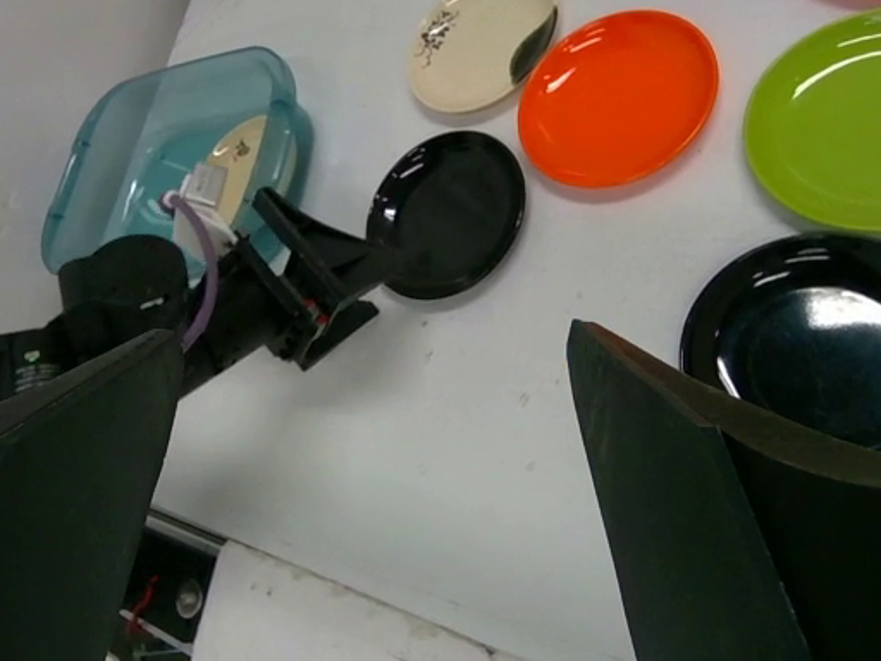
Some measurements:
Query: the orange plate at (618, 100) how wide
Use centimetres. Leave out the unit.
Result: 14.9
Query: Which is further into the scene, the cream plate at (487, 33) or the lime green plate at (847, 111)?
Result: cream plate
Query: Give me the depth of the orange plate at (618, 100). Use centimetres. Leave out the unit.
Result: 51.5
